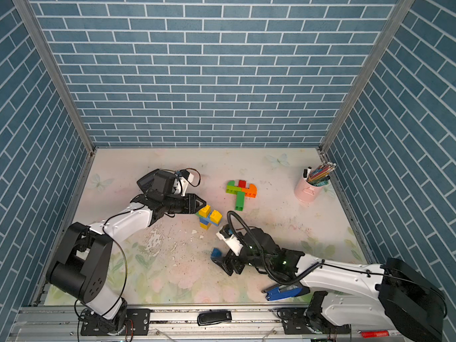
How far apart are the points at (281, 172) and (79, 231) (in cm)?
94.4
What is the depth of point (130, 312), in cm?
76.6
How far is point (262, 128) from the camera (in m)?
1.182
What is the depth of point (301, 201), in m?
1.042
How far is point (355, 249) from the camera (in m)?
0.915
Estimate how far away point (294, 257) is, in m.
0.627
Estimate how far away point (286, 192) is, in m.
1.075
